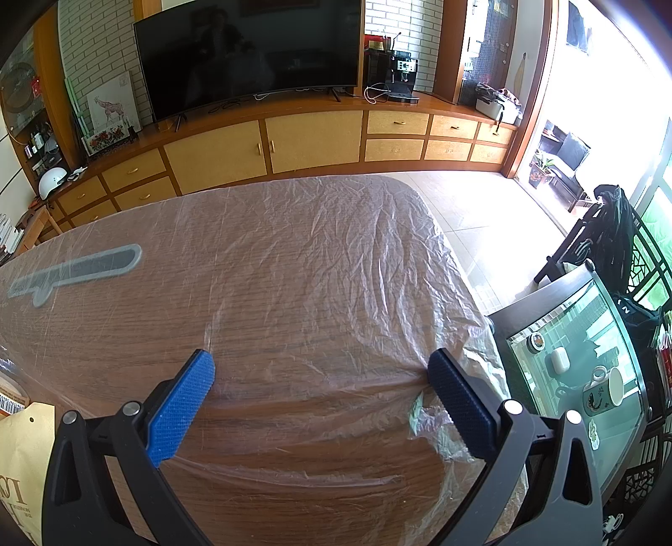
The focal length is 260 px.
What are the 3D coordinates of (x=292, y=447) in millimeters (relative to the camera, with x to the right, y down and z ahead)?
(-13, 67, 89)

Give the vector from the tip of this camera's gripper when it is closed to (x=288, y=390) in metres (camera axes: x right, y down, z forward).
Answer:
(-0.017, 0.010, -0.025)

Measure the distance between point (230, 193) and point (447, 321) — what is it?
0.175 meters

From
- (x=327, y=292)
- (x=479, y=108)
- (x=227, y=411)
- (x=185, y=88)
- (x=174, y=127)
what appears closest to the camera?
(x=227, y=411)

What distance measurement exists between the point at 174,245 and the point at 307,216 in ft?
0.308

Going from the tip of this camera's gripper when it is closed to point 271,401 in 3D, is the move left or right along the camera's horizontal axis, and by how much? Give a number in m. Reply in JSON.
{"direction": "left", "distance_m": 0.024}

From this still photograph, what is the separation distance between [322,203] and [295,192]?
2.4 cm

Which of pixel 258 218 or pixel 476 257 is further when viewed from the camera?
pixel 476 257

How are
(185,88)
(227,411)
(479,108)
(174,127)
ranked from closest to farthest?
(227,411) → (185,88) → (174,127) → (479,108)

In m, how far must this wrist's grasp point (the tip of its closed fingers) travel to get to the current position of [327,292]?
0.032

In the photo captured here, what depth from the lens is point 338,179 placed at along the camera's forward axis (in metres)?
0.192

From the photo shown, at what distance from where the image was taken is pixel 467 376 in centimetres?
8.1

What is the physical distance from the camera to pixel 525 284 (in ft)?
3.516

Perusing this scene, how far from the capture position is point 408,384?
10.5 cm

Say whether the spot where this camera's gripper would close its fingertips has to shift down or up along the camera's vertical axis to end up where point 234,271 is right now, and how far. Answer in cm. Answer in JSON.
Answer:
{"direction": "up", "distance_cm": 4.3}

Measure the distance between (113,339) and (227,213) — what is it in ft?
0.382

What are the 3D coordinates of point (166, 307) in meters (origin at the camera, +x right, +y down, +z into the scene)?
(-0.090, 0.013, 0.126)

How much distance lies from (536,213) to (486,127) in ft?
2.498

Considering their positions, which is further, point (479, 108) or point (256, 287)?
point (479, 108)

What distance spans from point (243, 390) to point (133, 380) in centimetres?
6.5

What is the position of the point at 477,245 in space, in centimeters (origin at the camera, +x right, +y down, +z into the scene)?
(83.6, -21.0, 122.5)

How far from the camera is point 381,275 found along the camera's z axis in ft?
0.456

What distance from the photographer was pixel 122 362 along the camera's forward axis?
10.5 centimetres

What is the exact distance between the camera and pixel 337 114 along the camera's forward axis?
1.204m

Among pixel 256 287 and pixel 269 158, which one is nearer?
pixel 256 287

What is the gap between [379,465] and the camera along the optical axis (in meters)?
0.084

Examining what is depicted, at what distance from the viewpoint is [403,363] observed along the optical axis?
110 mm
